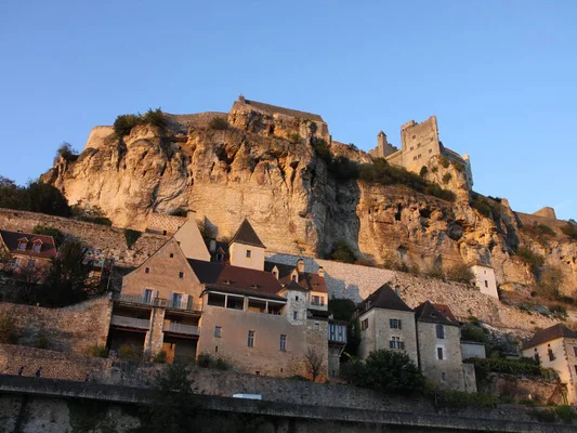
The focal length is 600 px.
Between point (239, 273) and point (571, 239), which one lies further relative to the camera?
point (571, 239)

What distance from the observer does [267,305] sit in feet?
118

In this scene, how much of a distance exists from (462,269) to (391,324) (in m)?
19.7

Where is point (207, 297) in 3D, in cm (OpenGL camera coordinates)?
(-458, -455, -3404)

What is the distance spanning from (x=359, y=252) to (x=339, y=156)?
492 inches

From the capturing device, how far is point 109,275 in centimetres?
3791

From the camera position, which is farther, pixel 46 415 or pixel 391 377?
pixel 391 377

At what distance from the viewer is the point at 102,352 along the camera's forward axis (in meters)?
29.2

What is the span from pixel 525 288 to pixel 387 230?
48.2ft

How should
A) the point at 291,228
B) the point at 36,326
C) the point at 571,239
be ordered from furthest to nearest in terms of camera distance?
the point at 571,239
the point at 291,228
the point at 36,326

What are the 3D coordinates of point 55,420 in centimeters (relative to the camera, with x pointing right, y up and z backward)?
(-868, -761, -2252)

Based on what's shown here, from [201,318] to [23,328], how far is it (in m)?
8.94

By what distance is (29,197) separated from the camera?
44.6m

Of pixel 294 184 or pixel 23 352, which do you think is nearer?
pixel 23 352

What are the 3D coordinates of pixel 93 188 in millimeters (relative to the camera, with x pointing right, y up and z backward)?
(-16453, 2332, -50982)

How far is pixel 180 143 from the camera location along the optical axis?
53.8 metres

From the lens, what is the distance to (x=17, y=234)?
3842 centimetres

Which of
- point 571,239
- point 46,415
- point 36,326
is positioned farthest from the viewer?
point 571,239

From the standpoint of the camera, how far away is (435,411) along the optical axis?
104ft

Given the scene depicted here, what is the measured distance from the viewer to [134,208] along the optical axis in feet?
159

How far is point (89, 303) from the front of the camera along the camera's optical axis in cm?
3106

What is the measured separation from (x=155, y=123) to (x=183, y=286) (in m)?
22.9

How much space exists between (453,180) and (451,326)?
29497mm
